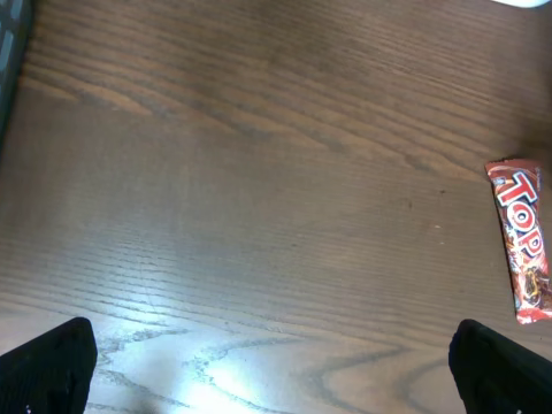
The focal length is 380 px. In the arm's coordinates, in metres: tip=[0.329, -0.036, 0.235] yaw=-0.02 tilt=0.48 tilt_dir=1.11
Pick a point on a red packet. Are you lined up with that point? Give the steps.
Red packet: at (514, 174)
Spot straight below the gripper: (209, 238)
Error right in the image ≈ 0.313 m
Error up in the image ≈ 0.064 m
Image right, in the arm's axes = (cos(yaw), sin(yaw)) = (cos(-0.02), sin(-0.02)) = (1.000, -0.020)
Image up, in the arm's axes = (-sin(yaw), cos(yaw)) = (0.020, 1.000)
Move = error right × image right + error up × image up = 0.313 × (1.000, -0.020) + 0.064 × (0.020, 1.000) = (0.314, 0.058) m
New position = tip + move = (0.329, -0.036) + (0.314, 0.058) = (0.643, 0.022) m
Distance to move = √(0.314² + 0.058²) = 0.319 m
Lined up (within 0.02 m)? 0.319 ≥ 0.02, so no
